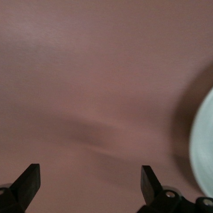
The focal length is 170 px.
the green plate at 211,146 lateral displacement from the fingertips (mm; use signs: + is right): +139
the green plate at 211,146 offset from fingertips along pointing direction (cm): 4
